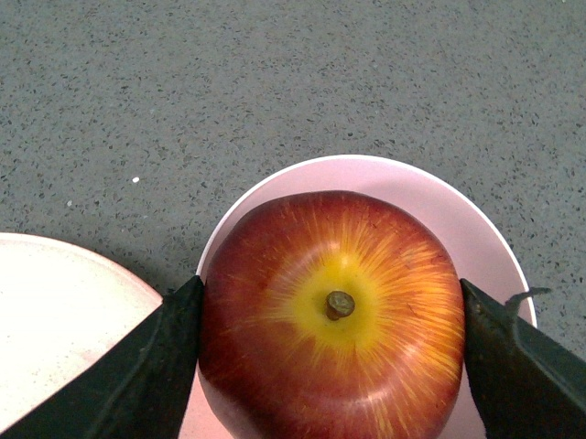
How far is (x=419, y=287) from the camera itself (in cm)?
8.6

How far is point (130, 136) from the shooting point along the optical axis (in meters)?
0.206

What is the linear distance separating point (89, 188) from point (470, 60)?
253mm

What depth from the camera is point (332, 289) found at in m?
0.086

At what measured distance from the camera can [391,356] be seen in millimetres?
79

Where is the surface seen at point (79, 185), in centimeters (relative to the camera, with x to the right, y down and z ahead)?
(-11.2, -2.1, 19.0)

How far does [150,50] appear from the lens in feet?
0.775

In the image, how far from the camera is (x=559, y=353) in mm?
70

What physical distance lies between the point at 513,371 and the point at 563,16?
317mm

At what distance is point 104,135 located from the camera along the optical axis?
205 millimetres

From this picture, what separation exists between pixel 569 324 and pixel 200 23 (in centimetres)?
28.2

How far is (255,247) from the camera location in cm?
9.1

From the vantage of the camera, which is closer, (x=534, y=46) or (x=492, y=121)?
(x=492, y=121)

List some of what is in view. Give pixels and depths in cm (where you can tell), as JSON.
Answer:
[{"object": "dark-red apple", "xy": [335, 311], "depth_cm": 8.2}, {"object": "small pale pink bowl", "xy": [429, 197]}]

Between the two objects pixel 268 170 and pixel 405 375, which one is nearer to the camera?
pixel 405 375

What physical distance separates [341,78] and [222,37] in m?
0.085

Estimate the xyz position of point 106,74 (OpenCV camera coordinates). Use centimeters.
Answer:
(-11.6, -9.4, 22.6)

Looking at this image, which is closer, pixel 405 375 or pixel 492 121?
pixel 405 375
